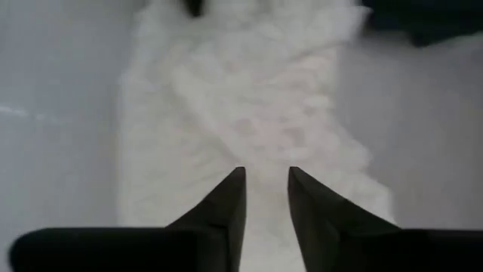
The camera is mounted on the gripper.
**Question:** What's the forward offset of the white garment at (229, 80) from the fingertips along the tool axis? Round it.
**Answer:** 14 centimeters

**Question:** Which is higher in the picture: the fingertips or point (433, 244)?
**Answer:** The fingertips

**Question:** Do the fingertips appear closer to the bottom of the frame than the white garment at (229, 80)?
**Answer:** Yes

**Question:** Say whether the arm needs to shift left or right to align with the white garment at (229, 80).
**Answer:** Left

